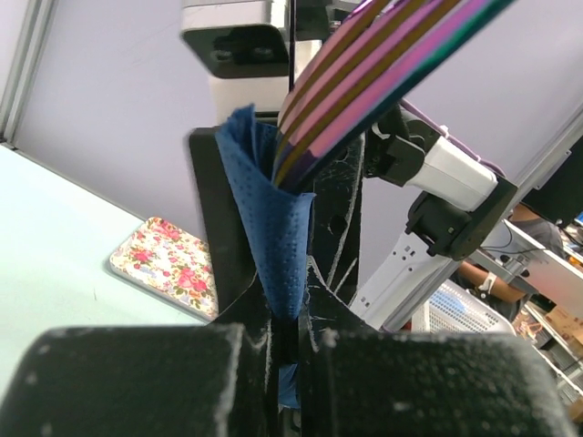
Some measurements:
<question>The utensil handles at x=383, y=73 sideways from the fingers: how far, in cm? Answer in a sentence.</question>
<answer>With respect to the gripper tips, the lateral displacement of the utensil handles at x=383, y=73 is 1.6 cm to the right.</answer>
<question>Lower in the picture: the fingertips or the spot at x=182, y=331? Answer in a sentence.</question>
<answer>In the picture, the spot at x=182, y=331 appears lower than the fingertips.</answer>
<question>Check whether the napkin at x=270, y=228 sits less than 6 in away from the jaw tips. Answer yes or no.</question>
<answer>Yes</answer>
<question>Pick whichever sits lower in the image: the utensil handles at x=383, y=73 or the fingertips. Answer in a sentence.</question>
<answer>The fingertips are lower in the image.</answer>
